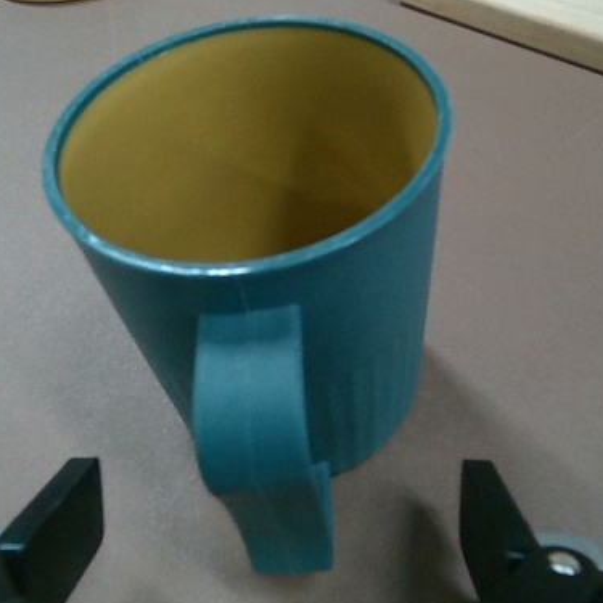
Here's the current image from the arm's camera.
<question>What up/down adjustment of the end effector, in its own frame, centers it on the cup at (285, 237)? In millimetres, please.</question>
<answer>up: 67 mm</answer>
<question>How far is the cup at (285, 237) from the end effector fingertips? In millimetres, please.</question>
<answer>roughly 75 mm</answer>
